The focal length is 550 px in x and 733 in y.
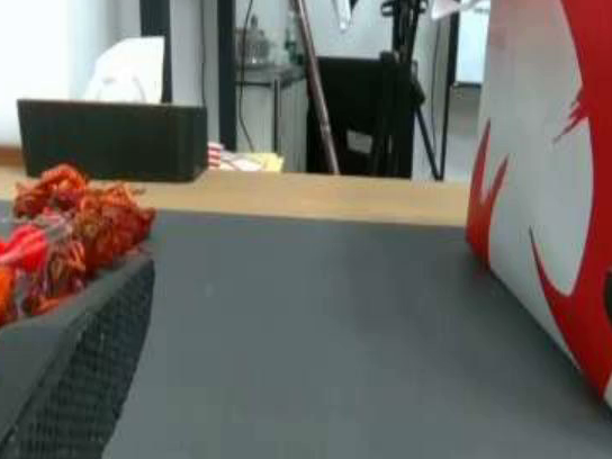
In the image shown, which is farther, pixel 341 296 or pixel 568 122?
pixel 341 296

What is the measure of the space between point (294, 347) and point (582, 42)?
0.693 ft

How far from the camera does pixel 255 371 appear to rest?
0.316m

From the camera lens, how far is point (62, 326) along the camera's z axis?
9.3 cm

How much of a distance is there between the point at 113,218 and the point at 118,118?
27.7 centimetres

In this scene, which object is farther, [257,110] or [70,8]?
[257,110]

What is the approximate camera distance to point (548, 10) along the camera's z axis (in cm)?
31.9

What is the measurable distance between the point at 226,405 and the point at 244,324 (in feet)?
0.293

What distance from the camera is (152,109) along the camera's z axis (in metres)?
0.731

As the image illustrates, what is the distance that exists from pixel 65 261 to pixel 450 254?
322mm

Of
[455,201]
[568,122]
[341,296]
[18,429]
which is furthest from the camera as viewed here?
[455,201]

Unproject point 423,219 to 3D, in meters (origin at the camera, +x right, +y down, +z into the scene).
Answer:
(0.133, -0.008, 0.610)

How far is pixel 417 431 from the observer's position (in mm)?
264

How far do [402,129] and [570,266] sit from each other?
2.110 metres

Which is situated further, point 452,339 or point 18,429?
point 452,339

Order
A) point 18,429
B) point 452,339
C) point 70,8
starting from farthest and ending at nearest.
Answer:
point 70,8
point 452,339
point 18,429

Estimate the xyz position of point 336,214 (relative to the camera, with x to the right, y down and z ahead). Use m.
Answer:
(0.036, -0.012, 0.625)

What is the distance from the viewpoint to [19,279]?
0.351 m

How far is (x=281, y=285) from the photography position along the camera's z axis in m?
0.435

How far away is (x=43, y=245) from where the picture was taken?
0.406 meters

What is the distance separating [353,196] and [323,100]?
81.22 inches

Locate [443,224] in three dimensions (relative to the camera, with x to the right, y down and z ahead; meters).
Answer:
(0.151, -0.004, 0.592)

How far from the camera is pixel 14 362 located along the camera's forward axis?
85mm
